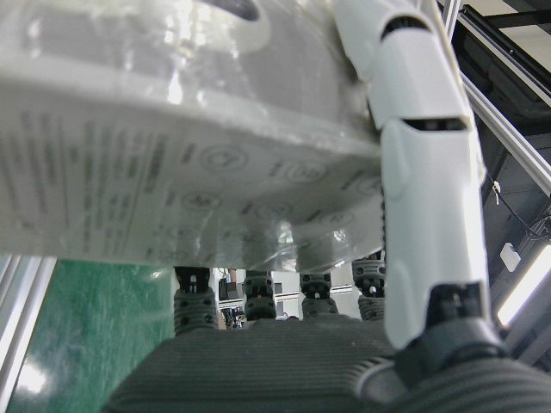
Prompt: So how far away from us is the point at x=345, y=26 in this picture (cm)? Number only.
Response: 9.6

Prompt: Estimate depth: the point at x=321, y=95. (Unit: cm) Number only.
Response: 9.1

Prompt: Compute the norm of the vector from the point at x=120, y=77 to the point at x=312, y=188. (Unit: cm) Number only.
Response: 5.1

